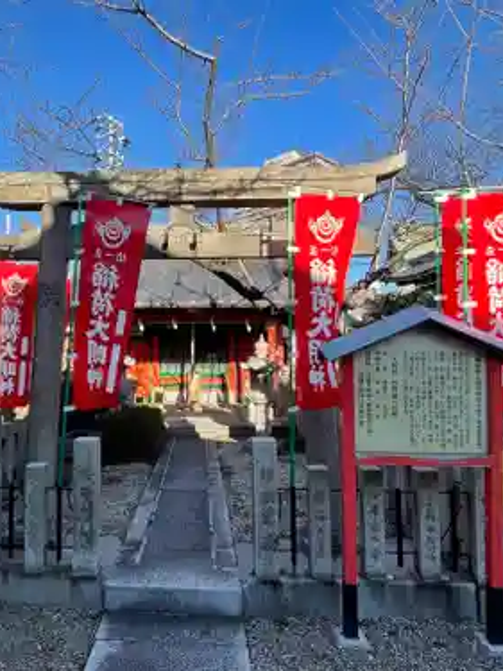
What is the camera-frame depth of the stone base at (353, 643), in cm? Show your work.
Edges: (334, 642), (371, 644)
True size parallel to the image plane ≈ 26.0 cm
Size in pixels = √((371 − 334)² + (644 − 642)²) = 37 px
Focal length ≈ 590 px
Depth = focal length × true size / size in pixels = 590 × 26.0 / 37 = 414.6 cm
